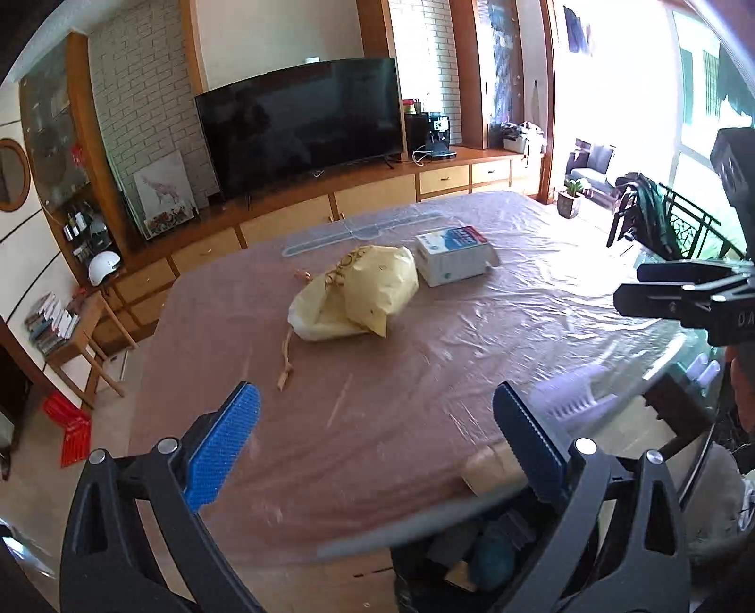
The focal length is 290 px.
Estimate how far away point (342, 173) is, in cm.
172.9
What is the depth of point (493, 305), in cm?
28.7
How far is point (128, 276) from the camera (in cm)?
125.2
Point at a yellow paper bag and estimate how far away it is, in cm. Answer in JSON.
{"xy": [373, 282], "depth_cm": 23.9}
